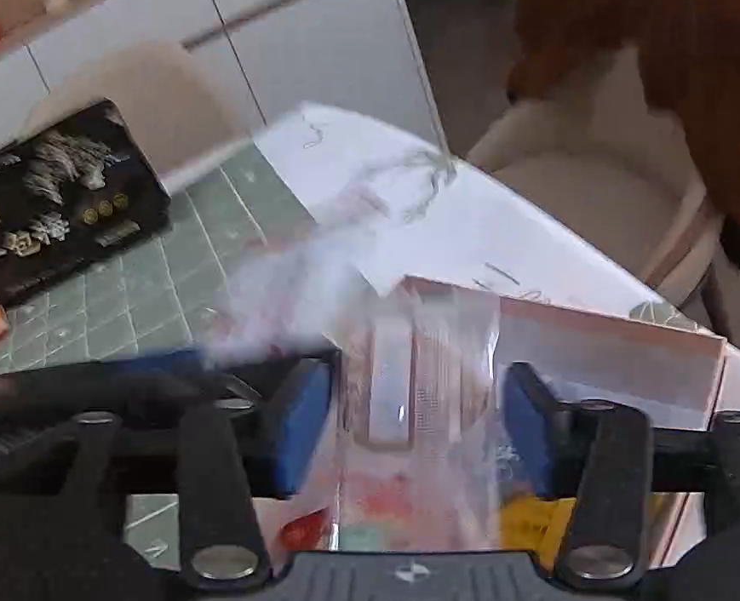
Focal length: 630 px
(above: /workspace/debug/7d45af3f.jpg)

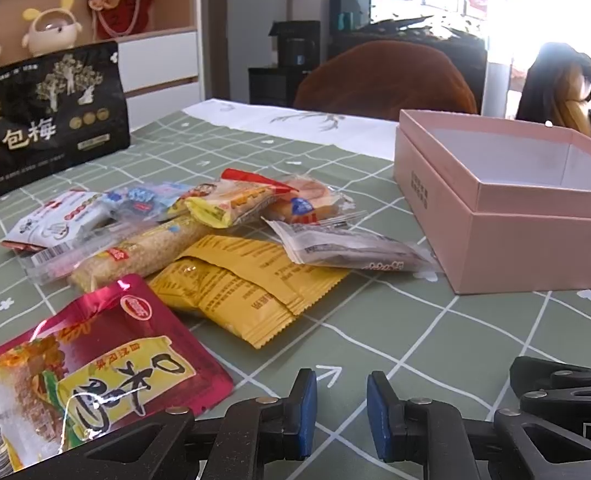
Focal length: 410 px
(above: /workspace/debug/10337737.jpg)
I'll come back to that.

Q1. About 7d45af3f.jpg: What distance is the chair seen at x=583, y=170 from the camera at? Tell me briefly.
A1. Roughly 1029 mm.

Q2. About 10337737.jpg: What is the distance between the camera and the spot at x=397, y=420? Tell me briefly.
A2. Close to 96 mm.

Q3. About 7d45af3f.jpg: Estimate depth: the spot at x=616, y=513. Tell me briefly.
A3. That's 68 mm.

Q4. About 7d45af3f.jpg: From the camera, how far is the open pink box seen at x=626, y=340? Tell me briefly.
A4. It's roughly 313 mm from the lens.

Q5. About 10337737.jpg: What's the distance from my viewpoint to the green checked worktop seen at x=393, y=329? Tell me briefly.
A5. Looks like 198 mm.

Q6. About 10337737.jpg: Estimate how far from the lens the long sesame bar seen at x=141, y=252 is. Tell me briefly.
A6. About 239 mm from the camera.

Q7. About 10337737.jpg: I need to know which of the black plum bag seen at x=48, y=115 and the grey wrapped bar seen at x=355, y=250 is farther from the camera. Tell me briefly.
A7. The black plum bag sits farther back.

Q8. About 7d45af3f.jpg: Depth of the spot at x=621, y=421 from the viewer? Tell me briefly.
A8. The depth is 88 mm.

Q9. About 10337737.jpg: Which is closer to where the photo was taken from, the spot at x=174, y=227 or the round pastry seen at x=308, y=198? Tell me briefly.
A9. The spot at x=174, y=227.

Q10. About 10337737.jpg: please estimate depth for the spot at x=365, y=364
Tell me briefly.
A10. Around 179 mm.

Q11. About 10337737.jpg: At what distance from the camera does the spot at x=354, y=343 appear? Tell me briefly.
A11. Roughly 191 mm from the viewpoint.

